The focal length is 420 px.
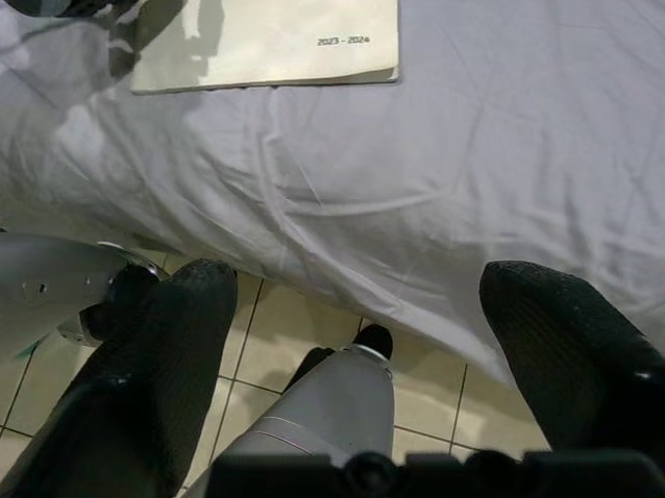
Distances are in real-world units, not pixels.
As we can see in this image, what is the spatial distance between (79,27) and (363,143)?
222mm

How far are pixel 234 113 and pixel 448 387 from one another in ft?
1.869

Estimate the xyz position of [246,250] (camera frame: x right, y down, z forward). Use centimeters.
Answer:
(-7.1, 0.1, 34.9)

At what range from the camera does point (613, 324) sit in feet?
0.220

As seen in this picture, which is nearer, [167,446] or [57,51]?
[167,446]

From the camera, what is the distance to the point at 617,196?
26.2 cm

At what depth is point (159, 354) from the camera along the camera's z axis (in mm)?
64

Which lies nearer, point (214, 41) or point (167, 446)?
point (167, 446)

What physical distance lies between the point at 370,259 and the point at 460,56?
0.156 metres

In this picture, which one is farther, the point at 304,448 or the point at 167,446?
the point at 304,448

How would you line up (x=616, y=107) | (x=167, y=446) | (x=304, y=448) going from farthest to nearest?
(x=616, y=107)
(x=304, y=448)
(x=167, y=446)

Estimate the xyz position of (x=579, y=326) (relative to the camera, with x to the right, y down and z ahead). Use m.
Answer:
(0.040, 0.013, 0.068)

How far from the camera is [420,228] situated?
301 millimetres

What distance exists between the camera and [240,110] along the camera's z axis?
0.290m

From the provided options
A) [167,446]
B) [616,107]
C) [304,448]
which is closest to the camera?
[167,446]

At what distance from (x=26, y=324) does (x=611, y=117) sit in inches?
16.70

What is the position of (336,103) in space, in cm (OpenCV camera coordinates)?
(0.2, -9.7, 28.1)

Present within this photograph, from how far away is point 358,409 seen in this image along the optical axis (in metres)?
0.263

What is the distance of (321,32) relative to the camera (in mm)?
284

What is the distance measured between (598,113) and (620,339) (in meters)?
0.254

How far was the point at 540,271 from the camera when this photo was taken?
0.279 feet

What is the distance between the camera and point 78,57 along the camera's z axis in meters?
0.301

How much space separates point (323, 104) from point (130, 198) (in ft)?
0.569
